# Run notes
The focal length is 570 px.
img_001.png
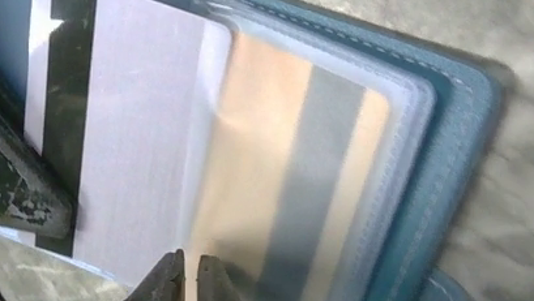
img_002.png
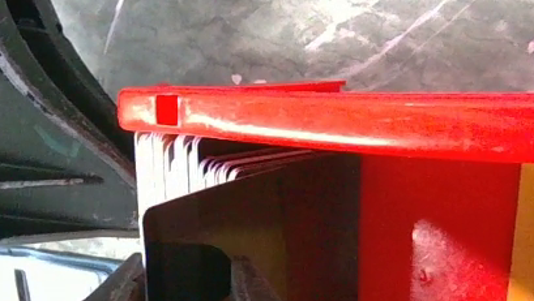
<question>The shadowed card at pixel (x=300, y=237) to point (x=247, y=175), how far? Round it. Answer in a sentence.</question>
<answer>Measured point to point, the shadowed card at pixel (x=300, y=237) and point (x=247, y=175) are 3 centimetres apart.</answer>
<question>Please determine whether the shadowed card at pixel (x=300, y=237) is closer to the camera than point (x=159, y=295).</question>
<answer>no</answer>
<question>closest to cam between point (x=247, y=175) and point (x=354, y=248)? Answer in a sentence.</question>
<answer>Of the two, point (x=247, y=175) and point (x=354, y=248), the one nearest the camera is point (x=247, y=175).</answer>
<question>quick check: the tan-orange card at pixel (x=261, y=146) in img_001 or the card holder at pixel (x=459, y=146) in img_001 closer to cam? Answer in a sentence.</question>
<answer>Of the tan-orange card at pixel (x=261, y=146) in img_001 and the card holder at pixel (x=459, y=146) in img_001, the one in front from the camera's view is the card holder.</answer>
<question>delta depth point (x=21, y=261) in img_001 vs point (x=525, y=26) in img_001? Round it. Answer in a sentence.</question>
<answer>With point (x=525, y=26) in img_001 set to zero depth, point (x=21, y=261) in img_001 sits at 14 centimetres.</answer>
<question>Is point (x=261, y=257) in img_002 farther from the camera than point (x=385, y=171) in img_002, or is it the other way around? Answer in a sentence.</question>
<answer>Checking point (x=261, y=257) in img_002 against point (x=385, y=171) in img_002, the farther from the camera turns out to be point (x=385, y=171) in img_002.</answer>
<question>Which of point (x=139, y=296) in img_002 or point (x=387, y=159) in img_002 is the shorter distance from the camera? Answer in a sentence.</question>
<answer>Depth-wise, of point (x=139, y=296) in img_002 and point (x=387, y=159) in img_002, the nearer is point (x=139, y=296) in img_002.</answer>
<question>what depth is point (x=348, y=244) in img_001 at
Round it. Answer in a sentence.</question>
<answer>The photo places point (x=348, y=244) in img_001 at a depth of 12 centimetres.</answer>
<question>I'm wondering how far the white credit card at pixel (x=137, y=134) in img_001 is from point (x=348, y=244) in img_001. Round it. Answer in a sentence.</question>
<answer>The vector from point (x=348, y=244) in img_001 to the white credit card at pixel (x=137, y=134) in img_001 has a length of 6 centimetres.</answer>
